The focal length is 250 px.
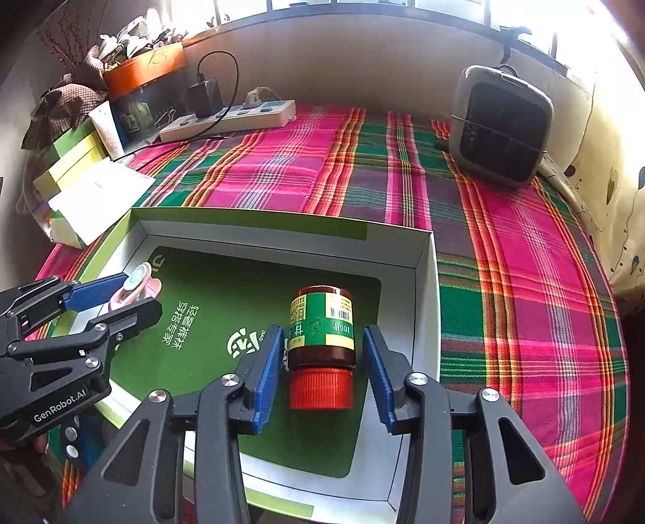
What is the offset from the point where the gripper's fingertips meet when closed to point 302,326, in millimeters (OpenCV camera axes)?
(-9, -12, -22)

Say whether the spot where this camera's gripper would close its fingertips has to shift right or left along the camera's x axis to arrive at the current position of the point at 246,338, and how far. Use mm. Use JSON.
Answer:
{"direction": "left", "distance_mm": 44}

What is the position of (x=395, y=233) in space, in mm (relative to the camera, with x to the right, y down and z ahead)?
(42, -21, 136)

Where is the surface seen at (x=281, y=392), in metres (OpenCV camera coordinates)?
(-0.020, 0.064, 0.117)

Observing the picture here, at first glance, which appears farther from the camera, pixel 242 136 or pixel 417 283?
pixel 242 136

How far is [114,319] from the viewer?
0.105 meters

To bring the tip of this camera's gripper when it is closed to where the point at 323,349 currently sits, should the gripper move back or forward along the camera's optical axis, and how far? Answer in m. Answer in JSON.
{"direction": "back", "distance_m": 0.029}

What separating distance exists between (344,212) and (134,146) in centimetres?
54.4

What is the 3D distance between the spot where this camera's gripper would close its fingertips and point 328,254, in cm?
5.5

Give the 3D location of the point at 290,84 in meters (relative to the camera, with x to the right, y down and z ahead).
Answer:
(-0.062, -0.381, 0.398)

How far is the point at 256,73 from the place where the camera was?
0.393 metres

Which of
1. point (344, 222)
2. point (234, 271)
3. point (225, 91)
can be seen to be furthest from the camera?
point (225, 91)

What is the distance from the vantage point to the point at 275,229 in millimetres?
156

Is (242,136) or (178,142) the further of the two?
(178,142)

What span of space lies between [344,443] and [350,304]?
0.235ft

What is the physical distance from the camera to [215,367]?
125 millimetres

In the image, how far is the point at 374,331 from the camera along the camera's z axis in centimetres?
11.0

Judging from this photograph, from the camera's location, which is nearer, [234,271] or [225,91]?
[234,271]

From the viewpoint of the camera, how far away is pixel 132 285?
0.134 metres

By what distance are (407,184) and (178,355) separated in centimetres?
23.9

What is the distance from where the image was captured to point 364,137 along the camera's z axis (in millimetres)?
288

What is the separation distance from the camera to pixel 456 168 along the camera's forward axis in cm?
24.2

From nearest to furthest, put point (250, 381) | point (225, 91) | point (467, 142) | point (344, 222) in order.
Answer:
point (250, 381)
point (344, 222)
point (467, 142)
point (225, 91)

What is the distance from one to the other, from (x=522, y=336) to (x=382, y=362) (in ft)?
0.399

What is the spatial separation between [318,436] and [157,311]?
0.120 m

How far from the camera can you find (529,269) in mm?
155

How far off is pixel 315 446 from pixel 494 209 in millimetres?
250
